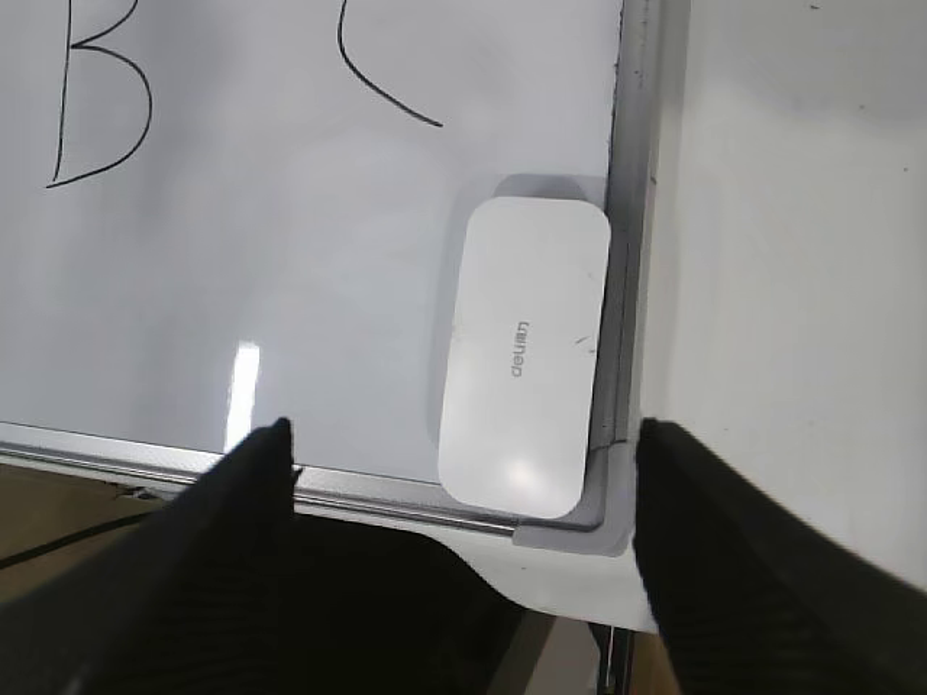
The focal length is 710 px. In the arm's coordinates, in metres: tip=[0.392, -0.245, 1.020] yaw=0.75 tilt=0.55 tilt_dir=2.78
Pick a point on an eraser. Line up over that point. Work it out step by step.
Eraser: at (525, 355)
Where the gripper would land: (565, 406)
Error right in the picture ≈ -0.017 m
Error up in the picture ≈ 0.021 m
Picture right, in the arm's axes = (cos(yaw), sin(yaw)) = (cos(0.75), sin(0.75)) = (0.732, 0.682)
Picture up, in the arm's axes = (-sin(yaw), cos(yaw)) = (-0.682, 0.732)
Move = error right × picture right + error up × picture up = -0.017 × (0.732, 0.682) + 0.021 × (-0.682, 0.732) = (-0.027, 0.004) m
Target = tip + move = (0.392, -0.245) + (-0.027, 0.004) = (0.365, -0.241) m
Length of the move = √((-0.027)² + 0.004²) = 0.027 m
Lined up before the move (within 0.02 m)? 0.027 ≥ 0.02, so no
